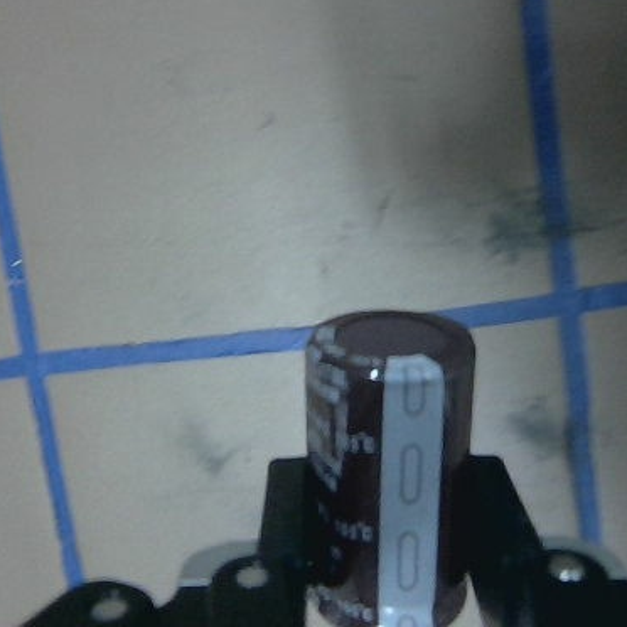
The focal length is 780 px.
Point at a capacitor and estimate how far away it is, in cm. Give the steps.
Location: (388, 373)
Edge pixels: (310, 468), (460, 468)
Apparent size = 460 - 310 = 150 px
Physical size ≈ 2.7 cm
Distance = focal length · physical size / apparent size = 780 · 2.7 / 150 = 14.0 cm
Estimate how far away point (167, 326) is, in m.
0.348
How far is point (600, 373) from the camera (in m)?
0.326
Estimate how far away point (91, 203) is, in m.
0.344
